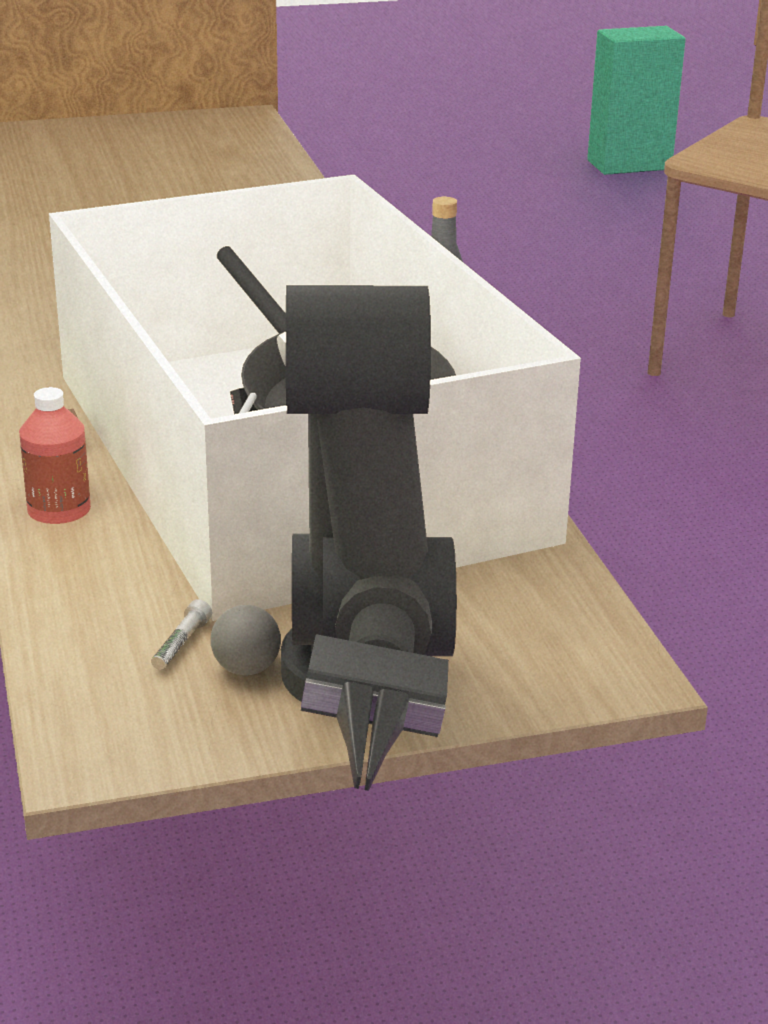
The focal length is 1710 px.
Measured in 3D, the distance from the bolt at column 182, row 632 to the ball at column 245, row 640 is 0.10 meters.
Comparing the bottle at column 54, row 461 and point column 344, row 272, the more distant object is point column 344, row 272.
Out of the bolt at column 182, row 632 and point column 309, row 245, the one further from the camera is point column 309, row 245.
Point column 469, row 480 appears at a camera distance of 1.75 meters.
